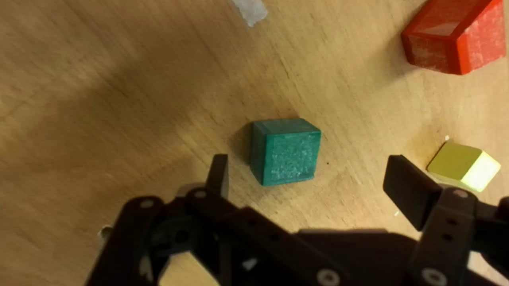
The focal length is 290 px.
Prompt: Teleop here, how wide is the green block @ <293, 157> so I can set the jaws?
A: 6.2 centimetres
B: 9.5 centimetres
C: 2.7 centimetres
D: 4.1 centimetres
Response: D

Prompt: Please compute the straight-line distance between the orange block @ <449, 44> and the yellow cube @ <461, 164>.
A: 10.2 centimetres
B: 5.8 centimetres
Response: A

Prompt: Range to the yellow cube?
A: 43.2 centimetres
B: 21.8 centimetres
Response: B

